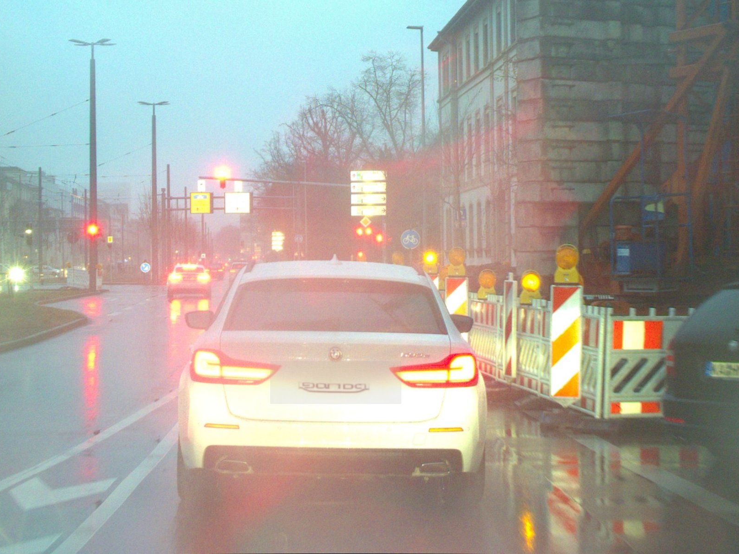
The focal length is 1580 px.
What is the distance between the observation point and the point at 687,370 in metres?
11.5

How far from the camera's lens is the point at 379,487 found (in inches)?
324

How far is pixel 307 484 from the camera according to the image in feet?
27.0

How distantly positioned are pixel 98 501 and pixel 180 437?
1.76 ft

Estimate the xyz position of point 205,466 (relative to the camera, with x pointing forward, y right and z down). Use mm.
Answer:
(8244, -856, 980)

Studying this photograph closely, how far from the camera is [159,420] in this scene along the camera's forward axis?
323 inches

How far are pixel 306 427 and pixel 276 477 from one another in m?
0.31

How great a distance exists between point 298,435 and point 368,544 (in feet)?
2.20

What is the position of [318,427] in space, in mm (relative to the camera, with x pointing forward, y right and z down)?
(8279, -269, 782)

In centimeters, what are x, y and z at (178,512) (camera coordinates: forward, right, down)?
(820, -99, 121)

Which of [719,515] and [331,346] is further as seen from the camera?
[719,515]

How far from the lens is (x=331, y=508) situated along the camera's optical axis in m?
8.33

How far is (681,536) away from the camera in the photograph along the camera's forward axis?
37.3 feet

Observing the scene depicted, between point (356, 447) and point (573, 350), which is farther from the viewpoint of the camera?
point (573, 350)

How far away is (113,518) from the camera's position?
849cm

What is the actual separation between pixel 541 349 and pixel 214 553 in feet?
22.3

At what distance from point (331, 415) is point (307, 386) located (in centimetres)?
20

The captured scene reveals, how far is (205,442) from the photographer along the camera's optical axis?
826 cm

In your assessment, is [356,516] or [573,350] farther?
[573,350]

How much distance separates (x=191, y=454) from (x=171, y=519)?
1.14ft

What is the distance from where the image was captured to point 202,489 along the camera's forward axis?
27.1ft
